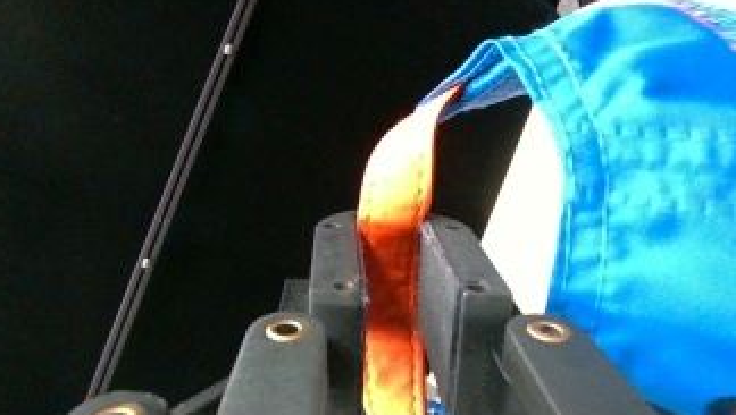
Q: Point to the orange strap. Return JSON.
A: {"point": [391, 291]}
